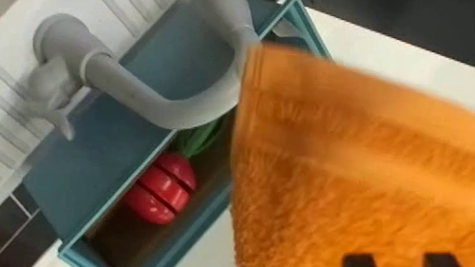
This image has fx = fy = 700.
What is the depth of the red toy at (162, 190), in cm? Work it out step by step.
Actual size ≈ 6.1 cm
Endpoints: (140, 217), (188, 161)
Size in the image = √((188 - 140)² + (217 - 161)²) = 74 px
Distance from the camera = focal length · actual size / size in the image = 700 · 6.1 / 74 = 57.7 cm
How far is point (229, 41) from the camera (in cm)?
52.9
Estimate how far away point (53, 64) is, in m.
0.576
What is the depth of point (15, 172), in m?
0.621
